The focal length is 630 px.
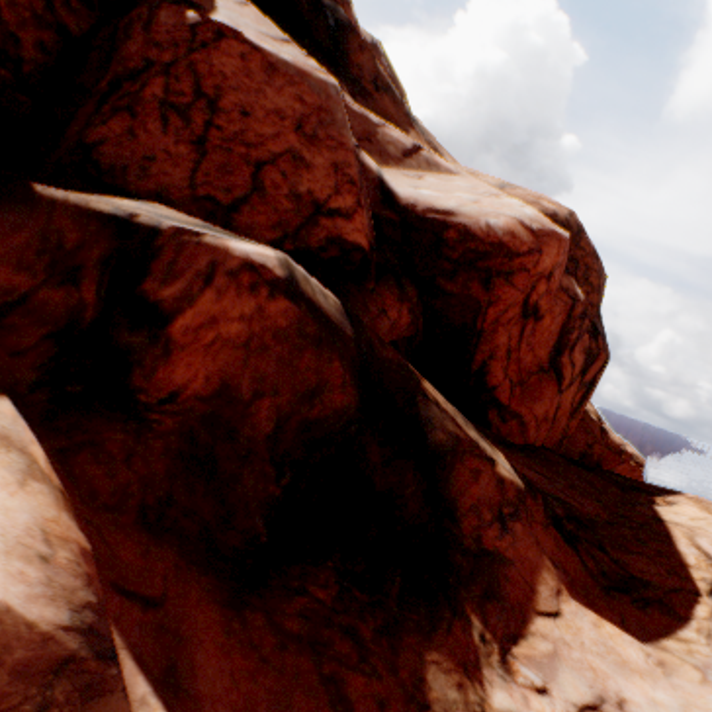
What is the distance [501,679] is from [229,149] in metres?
9.59

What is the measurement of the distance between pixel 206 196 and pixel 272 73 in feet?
8.75

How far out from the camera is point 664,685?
8.72 metres

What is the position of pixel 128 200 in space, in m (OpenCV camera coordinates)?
(-2.81, -1.87, 9.02)

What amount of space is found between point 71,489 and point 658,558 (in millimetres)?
11491

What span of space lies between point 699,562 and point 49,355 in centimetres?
1278

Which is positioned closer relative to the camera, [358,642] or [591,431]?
[358,642]

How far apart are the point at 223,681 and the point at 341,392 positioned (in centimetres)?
403

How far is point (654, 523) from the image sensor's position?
13841 mm

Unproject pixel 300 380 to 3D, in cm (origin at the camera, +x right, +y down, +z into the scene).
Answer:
(-68, 38, 852)

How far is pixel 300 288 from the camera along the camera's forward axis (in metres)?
8.66

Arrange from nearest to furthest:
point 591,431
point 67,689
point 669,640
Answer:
point 67,689
point 669,640
point 591,431

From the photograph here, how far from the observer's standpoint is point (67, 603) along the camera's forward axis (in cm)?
449

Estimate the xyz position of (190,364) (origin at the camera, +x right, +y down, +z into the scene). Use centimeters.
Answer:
(-190, 18, 793)

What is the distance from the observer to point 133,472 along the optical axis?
7.27 metres

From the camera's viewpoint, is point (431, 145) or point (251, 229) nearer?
point (251, 229)

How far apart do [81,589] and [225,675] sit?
195cm

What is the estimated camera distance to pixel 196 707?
211 inches

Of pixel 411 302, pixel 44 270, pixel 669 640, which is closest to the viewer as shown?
pixel 44 270

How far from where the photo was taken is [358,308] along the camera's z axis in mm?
12259

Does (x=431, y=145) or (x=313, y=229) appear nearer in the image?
(x=313, y=229)

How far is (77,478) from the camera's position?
6.85 m

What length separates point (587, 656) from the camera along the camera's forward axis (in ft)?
28.8
